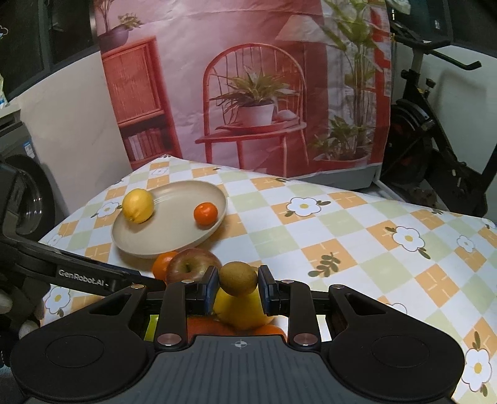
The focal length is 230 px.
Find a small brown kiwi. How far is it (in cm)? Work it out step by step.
Location: (237, 277)
Endpoints: (237, 261), (237, 296)
Apparent size = 296 - 261 = 35 px
True size ~ 2.2 cm
Depth = focal length * true size / apparent size = 230 * 2.2 / 35 = 14.5 cm
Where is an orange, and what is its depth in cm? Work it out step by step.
Location: (206, 212)
Endpoints: (193, 214), (217, 214)
Apparent size = 217 - 193 = 24 px
True size ~ 3.7 cm
Depth = focal length * true size / apparent size = 230 * 3.7 / 24 = 35.5 cm
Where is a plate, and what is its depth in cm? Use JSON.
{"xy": [171, 229], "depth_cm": 35.9}
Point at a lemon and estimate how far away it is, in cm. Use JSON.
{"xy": [139, 201], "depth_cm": 36.0}
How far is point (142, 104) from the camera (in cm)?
71.7
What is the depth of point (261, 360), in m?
0.05
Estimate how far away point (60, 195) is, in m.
1.11
